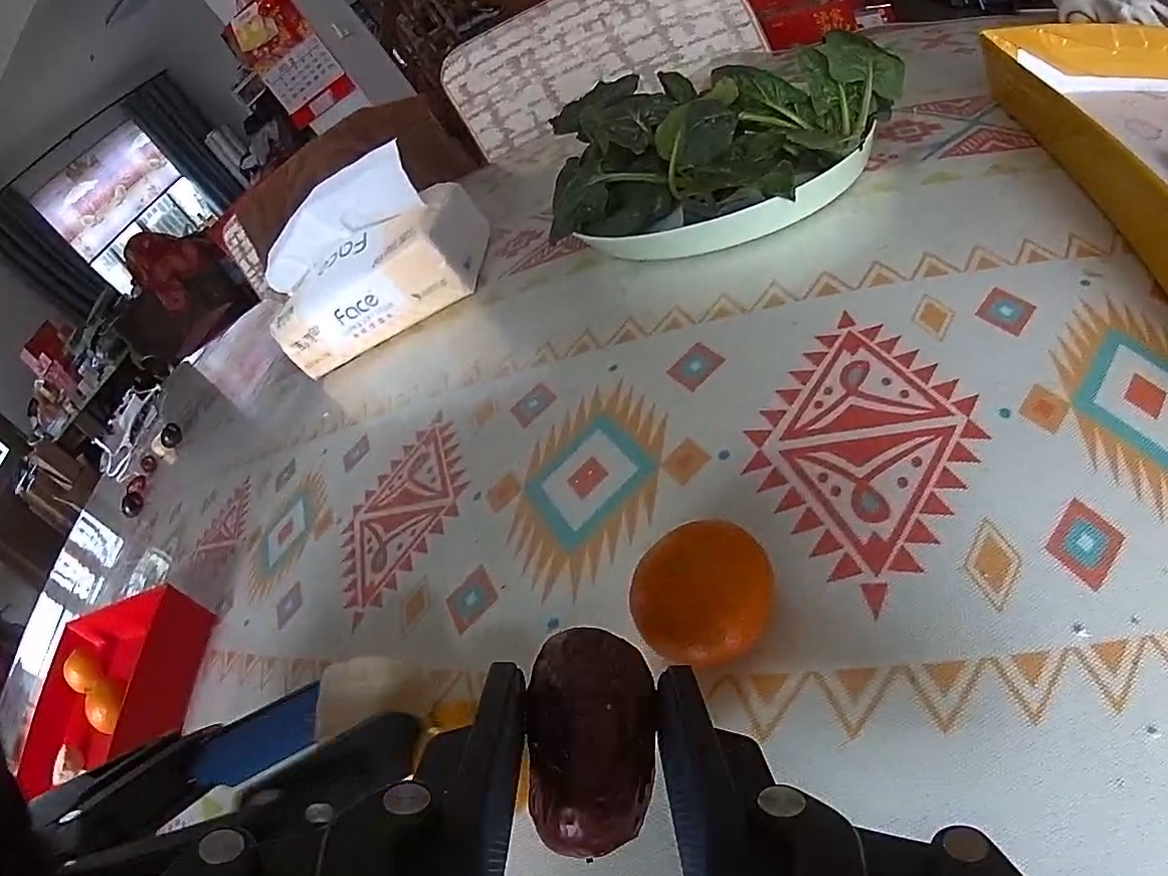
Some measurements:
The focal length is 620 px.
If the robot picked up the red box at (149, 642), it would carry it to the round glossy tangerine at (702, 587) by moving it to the right in the frame.
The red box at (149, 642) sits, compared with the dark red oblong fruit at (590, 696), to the left in the photo.
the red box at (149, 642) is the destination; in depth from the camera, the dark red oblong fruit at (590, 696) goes farther
